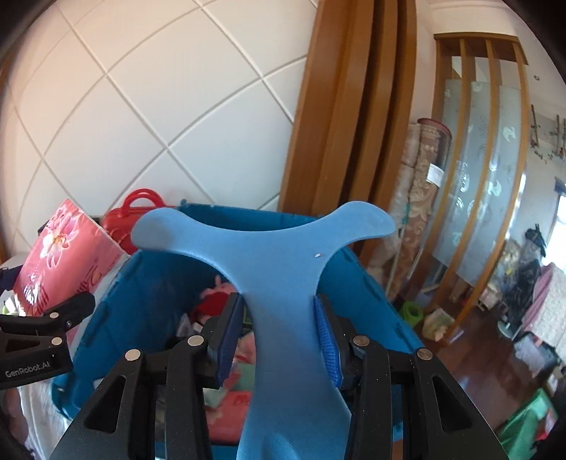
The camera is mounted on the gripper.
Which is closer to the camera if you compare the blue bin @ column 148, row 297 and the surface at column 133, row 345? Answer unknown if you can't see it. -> The surface at column 133, row 345 is closest.
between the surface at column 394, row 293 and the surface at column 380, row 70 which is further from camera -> The surface at column 394, row 293 sits farther back.
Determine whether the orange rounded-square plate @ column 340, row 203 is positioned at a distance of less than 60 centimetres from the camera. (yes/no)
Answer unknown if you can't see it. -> unknown
